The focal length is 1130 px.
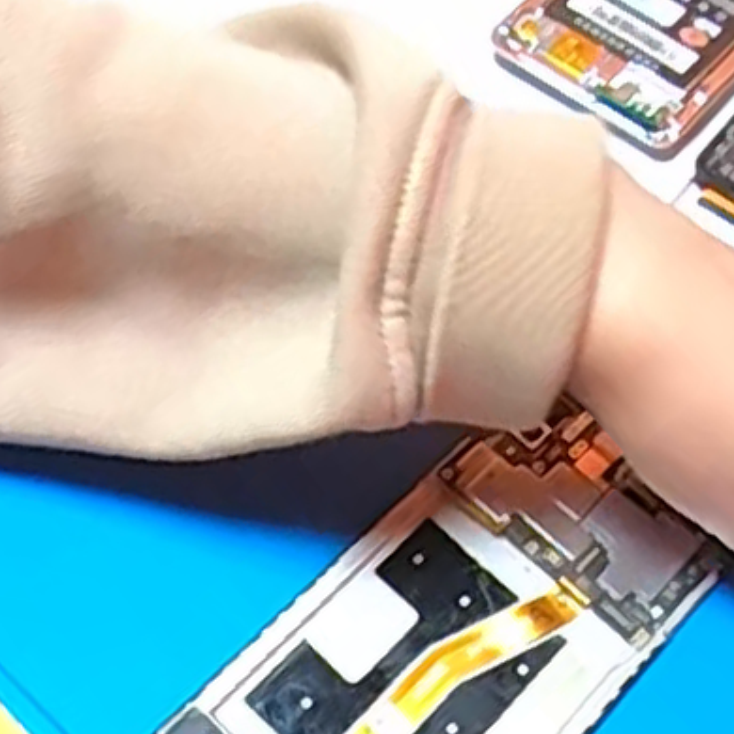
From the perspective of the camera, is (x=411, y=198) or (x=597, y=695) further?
(x=597, y=695)

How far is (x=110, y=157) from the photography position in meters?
0.211

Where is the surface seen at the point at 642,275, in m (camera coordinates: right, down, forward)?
(0.054, -0.018, 0.225)

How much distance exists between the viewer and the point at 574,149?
0.229m

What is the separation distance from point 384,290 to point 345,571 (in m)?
0.095

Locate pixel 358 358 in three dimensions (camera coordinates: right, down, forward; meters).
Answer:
(-0.002, -0.002, 0.215)

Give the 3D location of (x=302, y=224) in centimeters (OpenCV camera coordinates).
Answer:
(-1.3, -2.7, 21.8)

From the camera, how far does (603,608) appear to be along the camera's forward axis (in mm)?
282

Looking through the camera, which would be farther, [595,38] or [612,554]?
[595,38]

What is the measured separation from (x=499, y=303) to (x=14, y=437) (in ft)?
0.397

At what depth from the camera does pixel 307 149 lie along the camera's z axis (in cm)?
21.8

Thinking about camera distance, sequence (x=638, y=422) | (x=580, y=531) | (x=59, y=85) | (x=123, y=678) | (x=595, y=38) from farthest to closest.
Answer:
(x=595, y=38)
(x=580, y=531)
(x=123, y=678)
(x=638, y=422)
(x=59, y=85)

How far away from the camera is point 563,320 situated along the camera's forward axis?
0.220m

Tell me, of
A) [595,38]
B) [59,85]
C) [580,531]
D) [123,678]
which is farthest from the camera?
[595,38]

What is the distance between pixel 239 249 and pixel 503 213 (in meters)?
0.051

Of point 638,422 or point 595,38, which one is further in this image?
point 595,38

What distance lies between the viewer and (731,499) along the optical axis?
0.799ft

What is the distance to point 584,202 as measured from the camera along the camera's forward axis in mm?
223

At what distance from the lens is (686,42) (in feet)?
1.253

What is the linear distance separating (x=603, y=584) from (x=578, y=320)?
91 millimetres

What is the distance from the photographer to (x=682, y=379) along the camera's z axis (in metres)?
0.228

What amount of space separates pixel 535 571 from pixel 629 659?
0.030 metres

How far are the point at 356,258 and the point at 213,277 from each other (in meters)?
0.035
